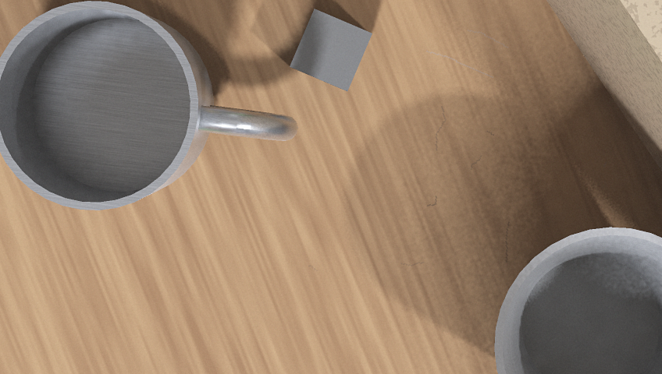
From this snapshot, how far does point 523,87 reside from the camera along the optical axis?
1033mm

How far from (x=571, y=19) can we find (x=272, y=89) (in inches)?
5.14

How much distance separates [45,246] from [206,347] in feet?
0.260

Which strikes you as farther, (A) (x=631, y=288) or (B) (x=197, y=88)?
(A) (x=631, y=288)

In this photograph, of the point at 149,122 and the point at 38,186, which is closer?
the point at 38,186

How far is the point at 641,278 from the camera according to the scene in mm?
1032

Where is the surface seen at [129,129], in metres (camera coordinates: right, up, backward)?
(-0.084, 0.024, -1.030)

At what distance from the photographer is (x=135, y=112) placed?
1030 mm

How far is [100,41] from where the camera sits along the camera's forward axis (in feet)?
3.377

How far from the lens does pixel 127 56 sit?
1.029m

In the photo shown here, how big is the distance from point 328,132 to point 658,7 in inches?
9.83

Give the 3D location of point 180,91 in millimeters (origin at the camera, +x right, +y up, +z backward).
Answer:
(-62, 40, -1030)

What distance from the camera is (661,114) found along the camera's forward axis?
0.906 meters

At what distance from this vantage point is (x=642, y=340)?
1033 mm

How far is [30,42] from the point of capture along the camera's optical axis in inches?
37.24

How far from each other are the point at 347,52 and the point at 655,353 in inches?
7.09
